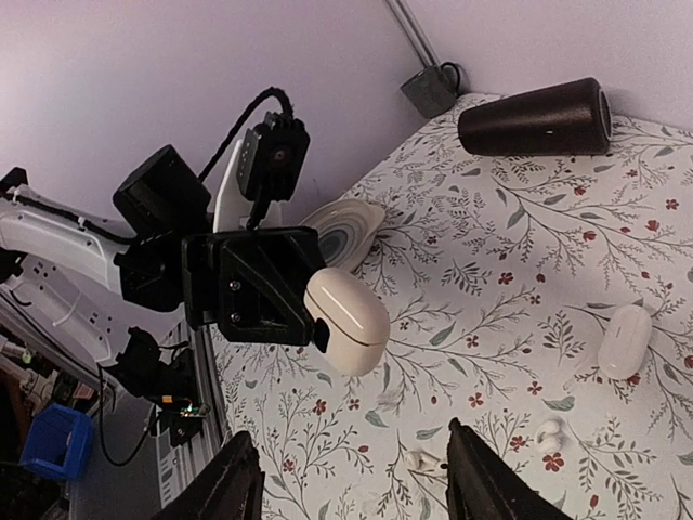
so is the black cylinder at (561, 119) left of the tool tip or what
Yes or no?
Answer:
No
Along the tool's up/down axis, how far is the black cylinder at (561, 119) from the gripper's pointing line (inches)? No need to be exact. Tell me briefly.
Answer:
Approximately 3 in up.
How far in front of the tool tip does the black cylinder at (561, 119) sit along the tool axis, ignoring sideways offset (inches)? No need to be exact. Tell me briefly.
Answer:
Approximately 13 in.
